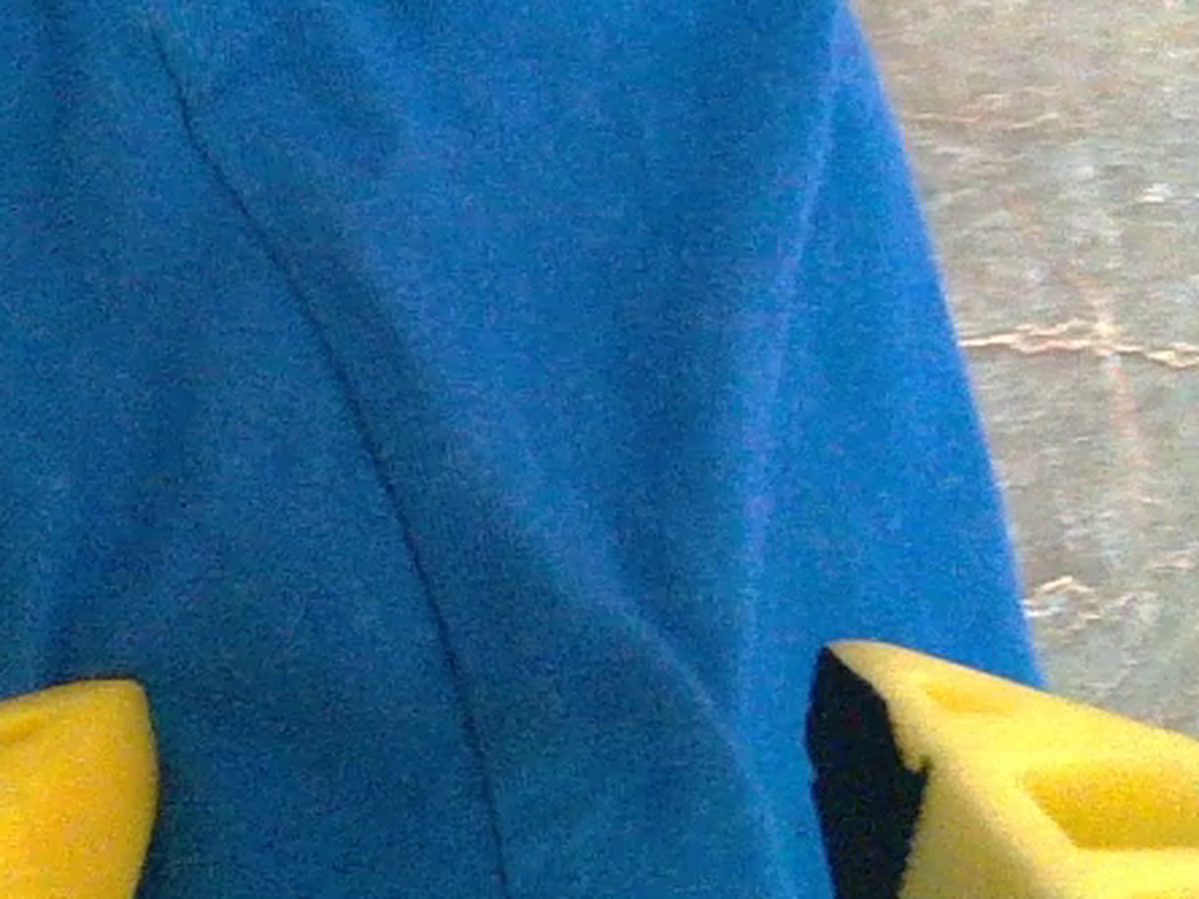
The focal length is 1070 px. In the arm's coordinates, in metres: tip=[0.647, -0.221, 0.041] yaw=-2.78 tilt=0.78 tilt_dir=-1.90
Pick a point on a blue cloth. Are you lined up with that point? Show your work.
Blue cloth: pixel (320, 274)
Going straight down, the gripper lands at: (459, 692)
Gap right in the image ≈ -0.012 m
Gap up in the image ≈ 0.038 m
Image right, in the arm's axes = (cos(yaw), sin(yaw)) = (cos(-2.78), sin(-2.78)) = (-0.935, -0.354)
Image up, in the arm's axes = (-sin(yaw), cos(yaw)) = (0.354, -0.935)
Move = gap right × image right + gap up × image up = -0.012 × (-0.935, -0.354) + 0.038 × (0.354, -0.935) = (0.025, -0.031) m
New position = tip + move = (0.647, -0.221) + (0.025, -0.031) = (0.672, -0.252) m
Length of the move = √(0.025² + (-0.031)²) = 0.040 m
Lined up (within 0.02 m)? 0.040 ≥ 0.02, so no
